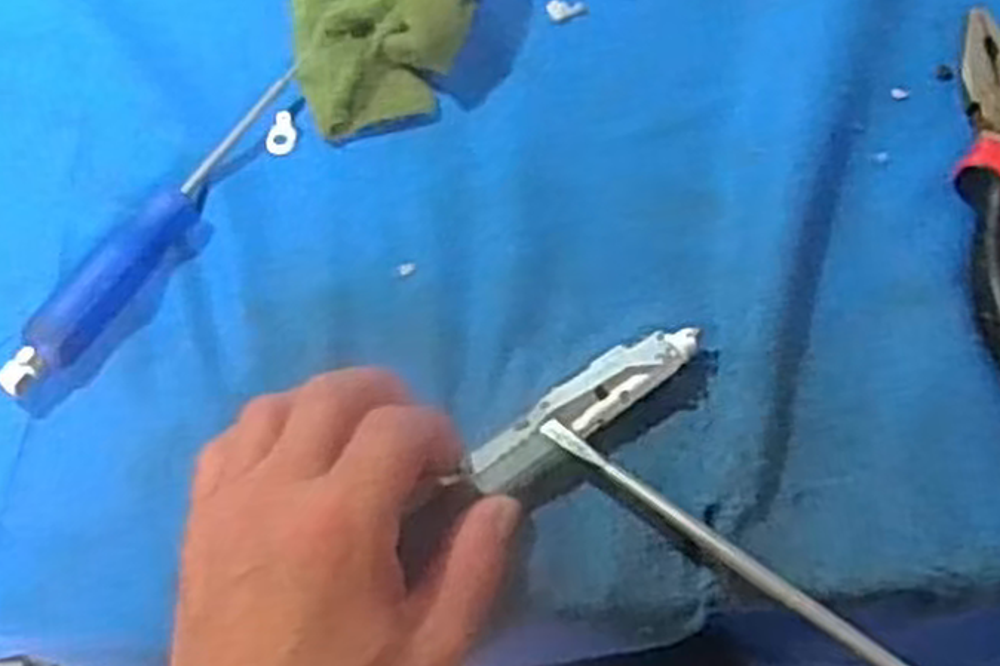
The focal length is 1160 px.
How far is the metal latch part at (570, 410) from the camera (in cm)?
37.6
